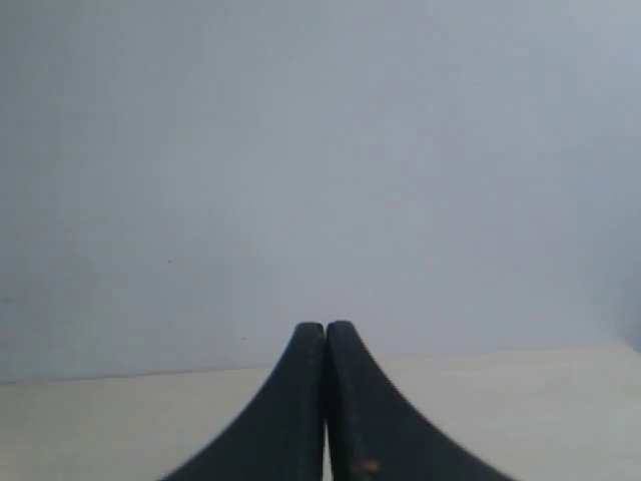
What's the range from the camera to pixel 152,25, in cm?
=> 58.7 cm.
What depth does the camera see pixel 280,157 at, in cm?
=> 63.2 cm.
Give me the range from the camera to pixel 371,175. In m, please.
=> 0.639 m.
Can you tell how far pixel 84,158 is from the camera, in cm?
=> 63.1 cm.
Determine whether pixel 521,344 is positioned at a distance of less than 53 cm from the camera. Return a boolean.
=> False
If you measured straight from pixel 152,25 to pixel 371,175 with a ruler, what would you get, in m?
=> 0.319 m.
